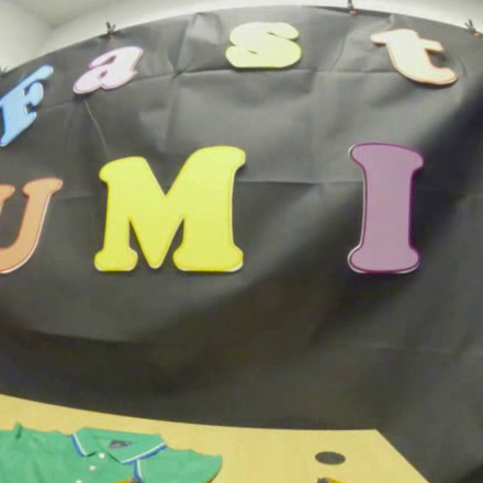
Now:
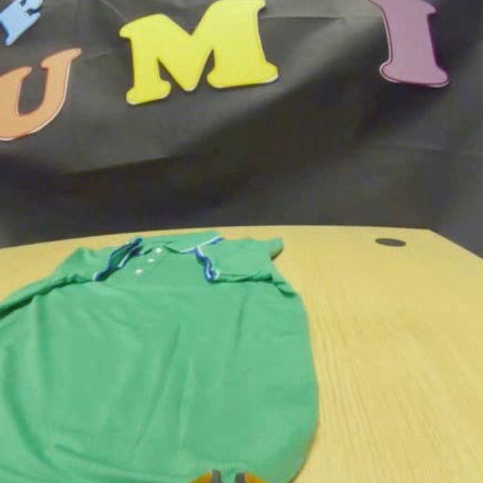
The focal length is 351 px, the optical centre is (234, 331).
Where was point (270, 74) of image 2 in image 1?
[235, 261]
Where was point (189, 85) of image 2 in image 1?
[155, 261]
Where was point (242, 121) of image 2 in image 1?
[200, 313]
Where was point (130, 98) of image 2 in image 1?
[97, 262]
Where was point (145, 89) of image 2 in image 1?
[113, 255]
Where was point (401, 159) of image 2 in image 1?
[355, 359]
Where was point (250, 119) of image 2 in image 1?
[209, 312]
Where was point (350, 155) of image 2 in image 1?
[304, 355]
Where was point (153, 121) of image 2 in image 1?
[116, 295]
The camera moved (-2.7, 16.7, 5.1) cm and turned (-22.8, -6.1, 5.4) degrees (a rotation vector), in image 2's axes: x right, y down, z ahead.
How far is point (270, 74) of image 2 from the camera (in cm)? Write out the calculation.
In image 1: (235, 261)
Lens distortion: too large to triangulate
Estimated depth: about 51.2 cm
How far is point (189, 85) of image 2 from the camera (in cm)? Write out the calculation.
In image 1: (155, 261)
Lens distortion: too large to triangulate
Estimated depth: about 55.6 cm
